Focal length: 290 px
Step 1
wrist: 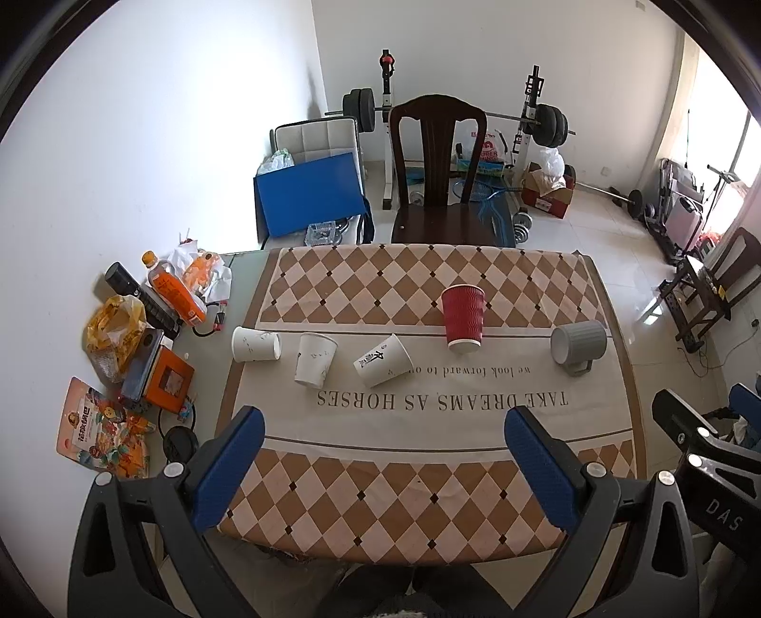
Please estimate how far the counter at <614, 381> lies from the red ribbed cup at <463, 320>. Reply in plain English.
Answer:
As the crow flies, the counter at <614, 381> to the red ribbed cup at <463, 320> is 0.396 meters.
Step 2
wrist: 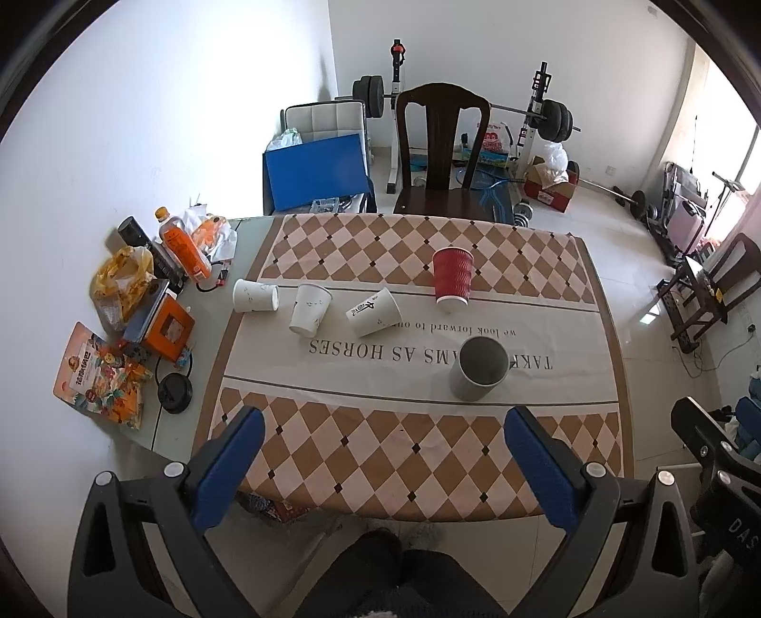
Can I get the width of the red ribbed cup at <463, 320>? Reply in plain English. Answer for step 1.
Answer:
The physical width of the red ribbed cup at <463, 320> comes out to 0.078 meters.
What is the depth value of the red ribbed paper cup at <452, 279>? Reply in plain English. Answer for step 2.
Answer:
The red ribbed paper cup at <452, 279> has a depth from the camera of 0.553 meters.
